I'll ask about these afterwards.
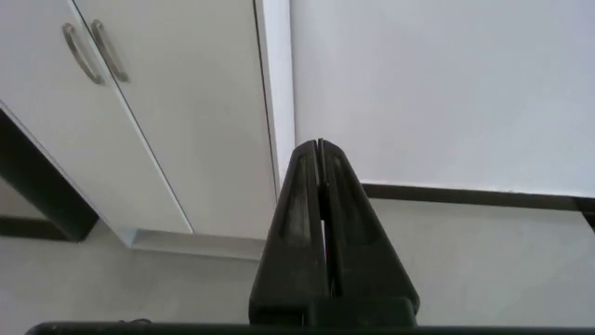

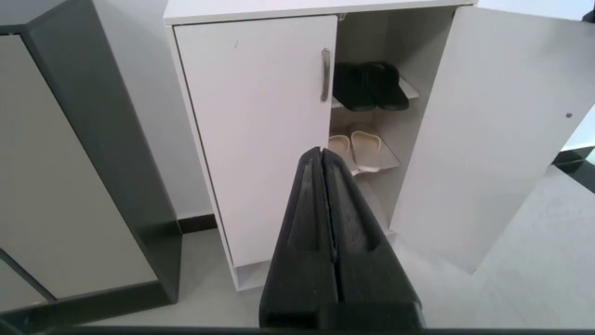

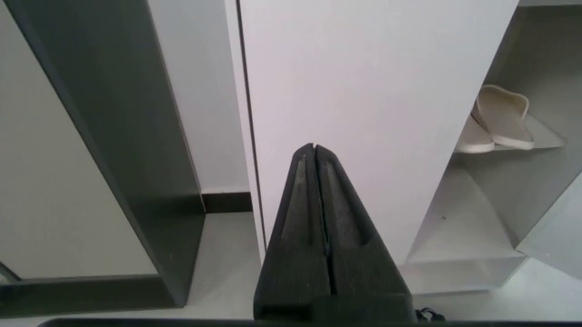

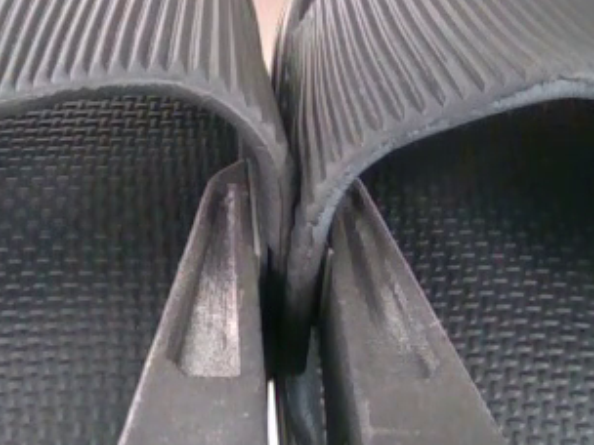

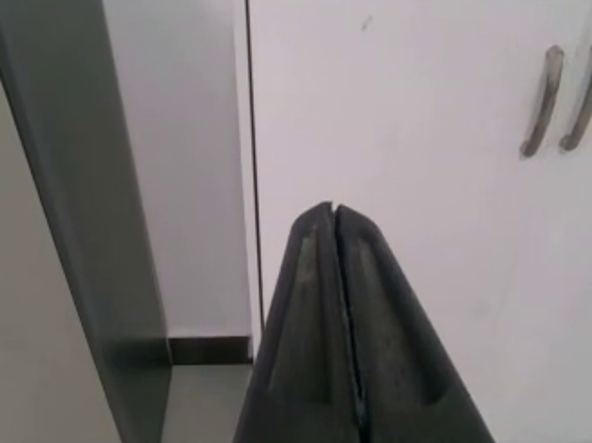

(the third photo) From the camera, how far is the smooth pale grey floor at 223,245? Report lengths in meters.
0.709
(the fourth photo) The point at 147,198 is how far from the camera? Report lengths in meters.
0.123
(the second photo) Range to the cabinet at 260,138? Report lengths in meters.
0.556
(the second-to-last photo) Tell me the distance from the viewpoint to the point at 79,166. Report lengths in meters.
0.123
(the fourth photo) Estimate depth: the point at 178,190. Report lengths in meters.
0.124
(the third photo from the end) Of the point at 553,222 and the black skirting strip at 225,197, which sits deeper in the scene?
black skirting strip at 225,197
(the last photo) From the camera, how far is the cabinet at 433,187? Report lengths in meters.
0.506
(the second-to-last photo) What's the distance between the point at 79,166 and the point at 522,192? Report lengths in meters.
0.088
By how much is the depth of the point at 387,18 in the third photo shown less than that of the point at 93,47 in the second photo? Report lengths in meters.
0.308
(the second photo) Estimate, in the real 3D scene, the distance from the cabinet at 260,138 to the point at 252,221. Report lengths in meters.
0.222
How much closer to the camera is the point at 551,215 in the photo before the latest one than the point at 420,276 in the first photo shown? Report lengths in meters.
0.693
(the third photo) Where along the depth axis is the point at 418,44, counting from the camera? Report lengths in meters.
0.270
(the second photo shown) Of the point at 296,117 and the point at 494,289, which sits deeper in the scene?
point at 494,289
